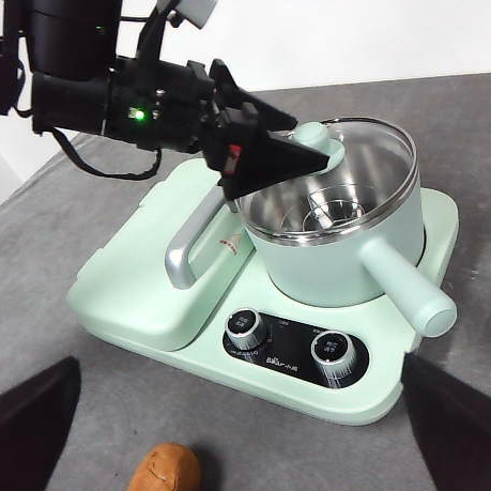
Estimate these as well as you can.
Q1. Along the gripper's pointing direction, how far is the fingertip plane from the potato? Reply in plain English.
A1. Approximately 0.180 meters.

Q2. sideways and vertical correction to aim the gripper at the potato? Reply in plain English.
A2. Go 0.060 meters to the left and 0.226 meters down.

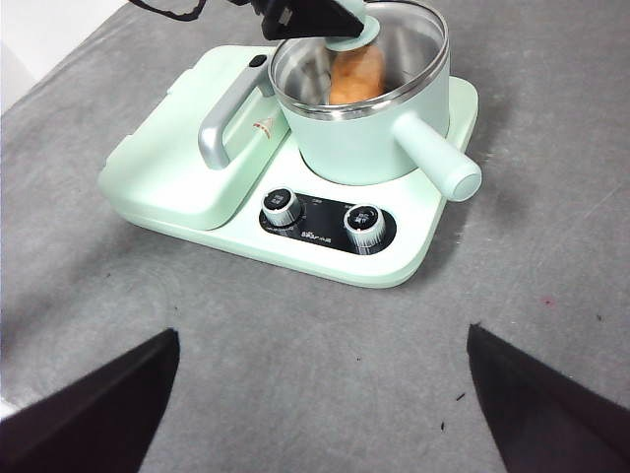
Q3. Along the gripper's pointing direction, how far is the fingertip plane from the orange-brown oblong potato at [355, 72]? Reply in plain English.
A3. Approximately 0.300 meters.

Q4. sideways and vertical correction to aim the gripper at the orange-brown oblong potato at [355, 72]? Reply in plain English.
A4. Go 0.028 meters to the right and 0.064 meters up.

